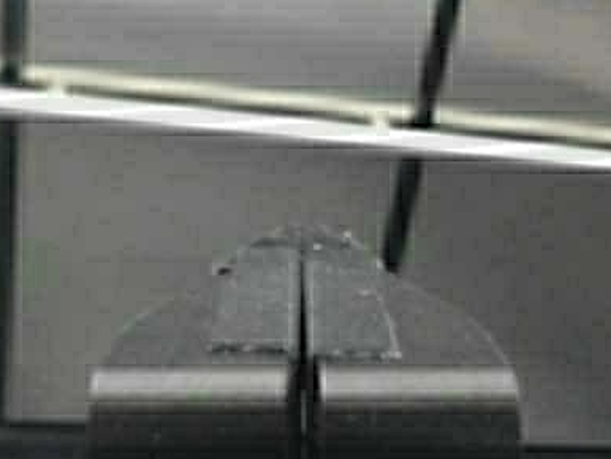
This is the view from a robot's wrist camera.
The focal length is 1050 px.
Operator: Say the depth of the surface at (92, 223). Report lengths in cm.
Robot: 108.3 centimetres
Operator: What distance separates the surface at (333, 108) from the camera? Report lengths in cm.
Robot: 105.7 centimetres
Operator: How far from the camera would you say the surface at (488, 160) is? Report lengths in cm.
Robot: 105.8 centimetres
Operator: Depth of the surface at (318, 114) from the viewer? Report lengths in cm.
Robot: 105.7 centimetres
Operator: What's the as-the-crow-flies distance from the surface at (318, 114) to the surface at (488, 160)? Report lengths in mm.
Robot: 177 millimetres
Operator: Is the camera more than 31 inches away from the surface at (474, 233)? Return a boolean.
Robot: true
